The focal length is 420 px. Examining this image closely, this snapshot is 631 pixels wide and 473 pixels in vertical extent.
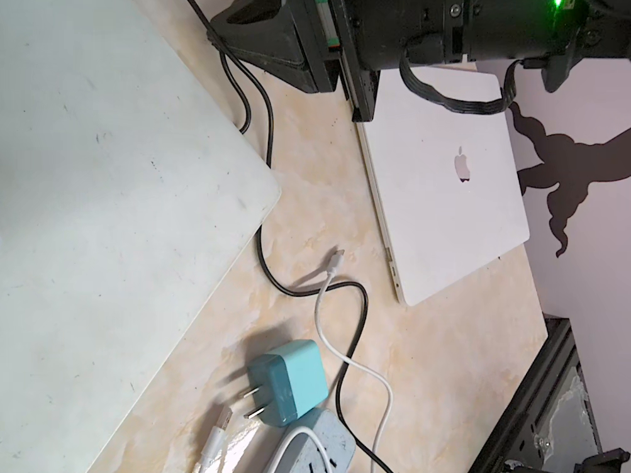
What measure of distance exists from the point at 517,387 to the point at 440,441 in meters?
0.188

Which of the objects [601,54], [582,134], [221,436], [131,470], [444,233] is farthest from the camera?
[582,134]

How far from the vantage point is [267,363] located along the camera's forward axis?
259 millimetres

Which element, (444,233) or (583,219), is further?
(583,219)

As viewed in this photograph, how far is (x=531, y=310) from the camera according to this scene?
0.597m

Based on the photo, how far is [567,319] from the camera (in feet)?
2.250

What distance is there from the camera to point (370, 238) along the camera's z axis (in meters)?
0.379

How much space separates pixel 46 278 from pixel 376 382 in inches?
10.24

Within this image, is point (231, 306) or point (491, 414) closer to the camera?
point (231, 306)

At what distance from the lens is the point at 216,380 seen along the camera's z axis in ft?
0.846

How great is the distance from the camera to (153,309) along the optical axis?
226 millimetres

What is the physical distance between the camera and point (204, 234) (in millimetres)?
254

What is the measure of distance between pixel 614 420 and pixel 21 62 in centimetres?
87.5

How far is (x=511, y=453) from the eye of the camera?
0.471 m

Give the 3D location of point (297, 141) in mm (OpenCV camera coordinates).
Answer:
(-14, -68, 339)

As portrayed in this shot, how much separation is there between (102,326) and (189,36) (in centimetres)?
18.3

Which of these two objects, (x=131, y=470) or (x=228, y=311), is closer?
(x=131, y=470)

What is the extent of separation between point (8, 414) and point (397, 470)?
298 millimetres

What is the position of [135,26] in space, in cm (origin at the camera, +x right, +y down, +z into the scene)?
(-10.2, -11.0, 25.0)

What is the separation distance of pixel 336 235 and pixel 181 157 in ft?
0.470

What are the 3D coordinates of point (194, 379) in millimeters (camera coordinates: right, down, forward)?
(-73, 81, 248)

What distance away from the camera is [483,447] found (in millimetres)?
461

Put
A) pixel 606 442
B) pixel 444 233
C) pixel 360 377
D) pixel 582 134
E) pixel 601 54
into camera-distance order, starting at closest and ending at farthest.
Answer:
pixel 601 54
pixel 360 377
pixel 444 233
pixel 582 134
pixel 606 442
